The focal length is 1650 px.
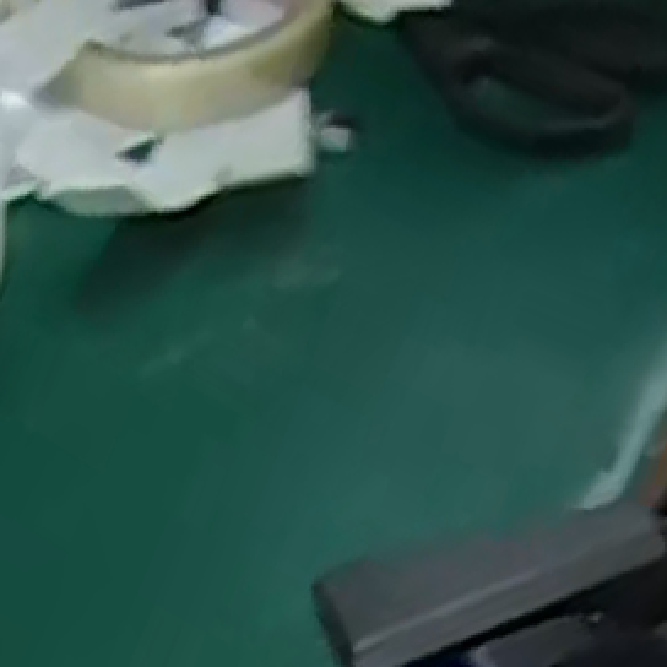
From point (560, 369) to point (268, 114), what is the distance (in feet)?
0.447

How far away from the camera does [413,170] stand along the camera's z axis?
1.682ft

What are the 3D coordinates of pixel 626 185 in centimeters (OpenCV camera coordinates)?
(8.9, -4.4, 51.3)

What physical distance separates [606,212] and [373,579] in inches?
7.97

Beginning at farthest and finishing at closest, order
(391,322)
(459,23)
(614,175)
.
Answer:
(459,23)
(614,175)
(391,322)

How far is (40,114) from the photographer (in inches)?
20.68

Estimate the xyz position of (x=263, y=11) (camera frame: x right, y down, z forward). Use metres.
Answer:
(-0.024, -0.110, 0.585)

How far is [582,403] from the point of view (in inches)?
17.43

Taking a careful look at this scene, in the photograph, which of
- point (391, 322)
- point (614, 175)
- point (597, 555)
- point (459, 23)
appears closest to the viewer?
point (597, 555)

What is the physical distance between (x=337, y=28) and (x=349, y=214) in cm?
11.2

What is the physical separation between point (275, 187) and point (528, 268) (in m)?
0.077

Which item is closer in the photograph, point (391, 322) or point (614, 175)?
point (391, 322)

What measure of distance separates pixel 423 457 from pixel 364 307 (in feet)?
0.189

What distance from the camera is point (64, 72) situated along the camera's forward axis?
0.534 metres

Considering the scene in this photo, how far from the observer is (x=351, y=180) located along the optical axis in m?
0.504

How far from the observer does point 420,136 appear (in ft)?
1.738

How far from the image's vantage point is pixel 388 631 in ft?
1.063

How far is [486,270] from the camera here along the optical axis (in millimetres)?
483

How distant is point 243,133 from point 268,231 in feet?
0.185

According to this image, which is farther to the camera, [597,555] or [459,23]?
[459,23]

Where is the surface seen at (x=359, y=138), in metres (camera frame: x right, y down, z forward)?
(0.008, -0.059, 0.519)

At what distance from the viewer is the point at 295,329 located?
1.512ft
